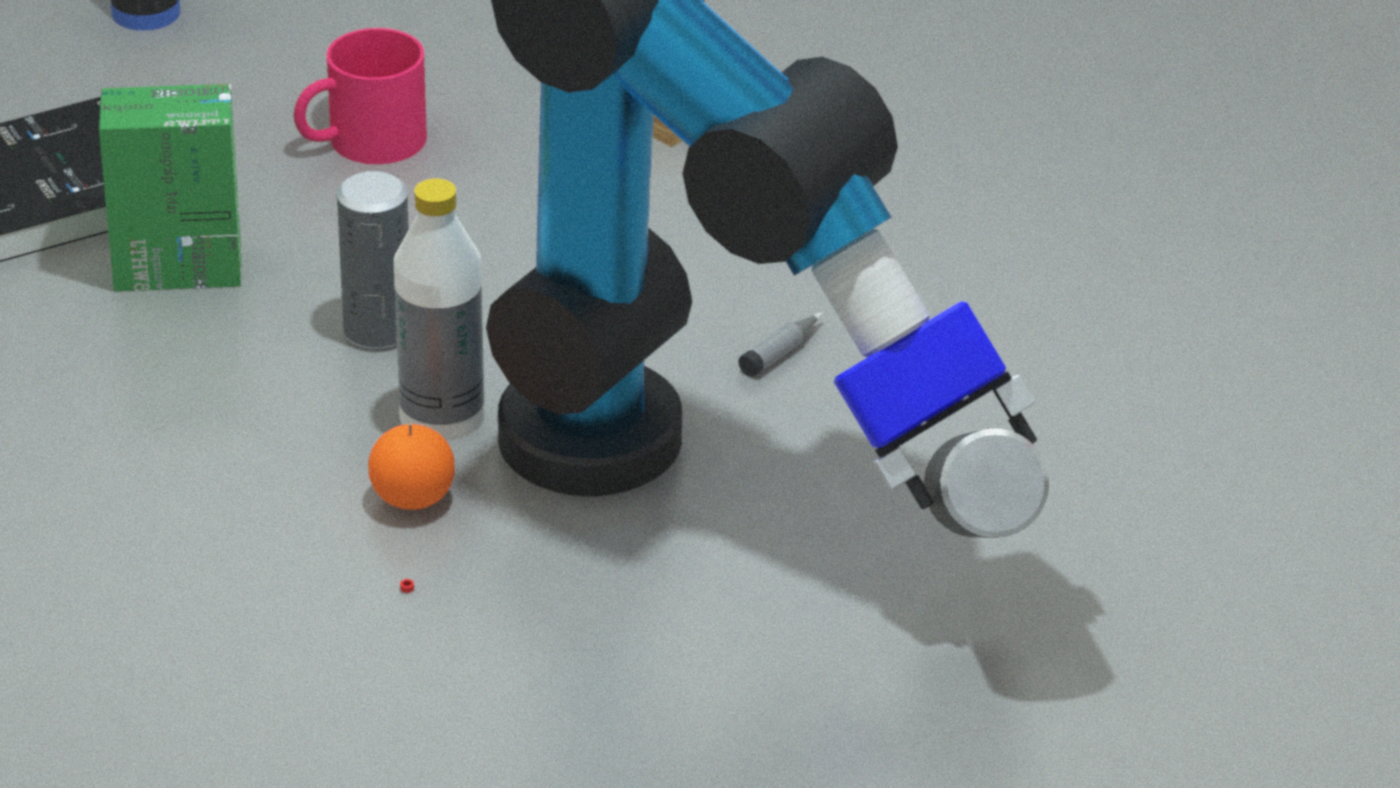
(1) Estimate the distance between the camera and the bottle at pixel [439, 318].
Options: 1.82 m | 2.98 m
Solution: 2.98 m
(2) What's the depth of the mug at pixel [371, 97] in this frame?
Options: 3.30 m | 1.67 m | 0.84 m | 0.43 m
Solution: 3.30 m
(3) Find the depth of the can at pixel [370, 255].
Options: 1.51 m | 3.08 m
Solution: 3.08 m
(4) Is it more than 2.1 m from the camera to the marker at pixel [775, 345]?
Options: Yes | No
Solution: Yes
(5) Tell me how far into the scene pixel [773, 489] sits, measured from the camera.
Options: 1.50 m | 6.00 m | 0.75 m | 3.00 m
Solution: 3.00 m
(6) Where along the depth axis is pixel [158, 28], counting from the camera?
Options: 6.46 m | 3.51 m | 11.88 m
Solution: 3.51 m
